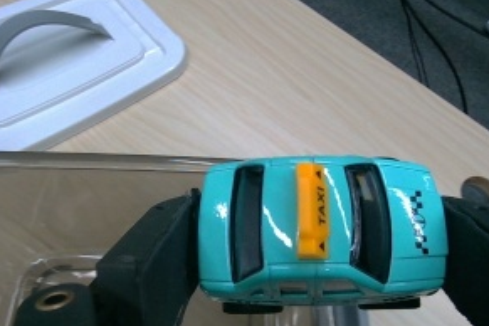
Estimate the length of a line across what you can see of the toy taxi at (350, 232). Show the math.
Physical size: about 5.8 cm
Endpoints: (199, 237), (444, 229)
Size in the image = sqrt((444 - 199)^2 + (237 - 229)^2) = 245 px
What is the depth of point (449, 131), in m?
0.41
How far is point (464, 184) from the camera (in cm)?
38.2
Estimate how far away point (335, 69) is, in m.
0.42
